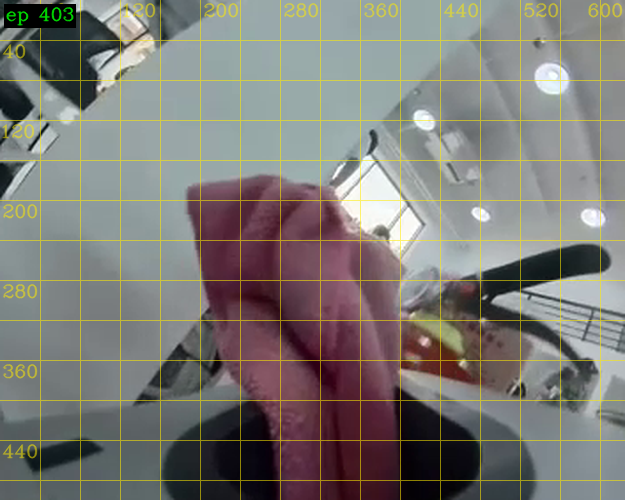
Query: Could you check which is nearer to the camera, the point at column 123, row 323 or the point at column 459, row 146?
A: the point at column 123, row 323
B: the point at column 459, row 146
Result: A
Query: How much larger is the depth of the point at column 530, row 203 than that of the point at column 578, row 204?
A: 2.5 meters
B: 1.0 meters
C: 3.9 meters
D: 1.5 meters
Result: B
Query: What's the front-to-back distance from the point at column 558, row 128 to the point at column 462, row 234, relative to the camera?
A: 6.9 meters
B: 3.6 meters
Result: B
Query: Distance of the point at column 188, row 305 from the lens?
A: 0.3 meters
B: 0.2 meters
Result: A
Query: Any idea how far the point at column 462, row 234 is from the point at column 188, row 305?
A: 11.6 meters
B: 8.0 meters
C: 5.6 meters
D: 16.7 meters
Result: B
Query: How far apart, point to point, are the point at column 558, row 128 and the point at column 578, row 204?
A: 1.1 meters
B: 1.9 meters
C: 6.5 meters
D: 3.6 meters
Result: B
